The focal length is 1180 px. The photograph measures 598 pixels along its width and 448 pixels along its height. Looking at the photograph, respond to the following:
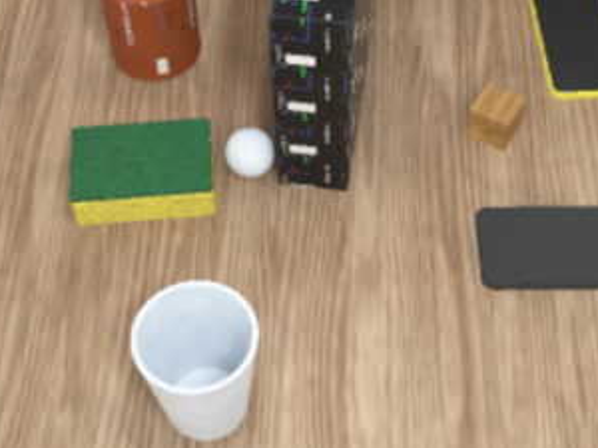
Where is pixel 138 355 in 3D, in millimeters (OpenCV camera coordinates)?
(-103, 84, 763)

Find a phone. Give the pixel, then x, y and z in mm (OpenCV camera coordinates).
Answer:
(577, 247), at (215, 18, 908)

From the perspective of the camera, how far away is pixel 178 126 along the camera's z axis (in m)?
0.945

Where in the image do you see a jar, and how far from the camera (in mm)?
[148,2], 937 mm

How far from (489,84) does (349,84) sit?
176 mm

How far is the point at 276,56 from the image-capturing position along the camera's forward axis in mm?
829

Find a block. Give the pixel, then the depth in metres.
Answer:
(495, 116), 0.950 metres

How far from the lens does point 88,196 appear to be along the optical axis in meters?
0.909

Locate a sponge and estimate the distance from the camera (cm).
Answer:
(142, 172), 92.1 cm

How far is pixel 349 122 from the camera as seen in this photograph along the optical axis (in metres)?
0.884

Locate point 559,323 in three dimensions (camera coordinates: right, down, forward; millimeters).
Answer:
(195, 74, 881)

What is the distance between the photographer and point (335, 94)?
854 millimetres

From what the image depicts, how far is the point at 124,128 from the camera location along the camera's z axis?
3.102 feet

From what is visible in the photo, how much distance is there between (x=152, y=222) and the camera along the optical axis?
94.0 cm

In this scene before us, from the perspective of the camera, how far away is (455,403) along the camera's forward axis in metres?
0.847
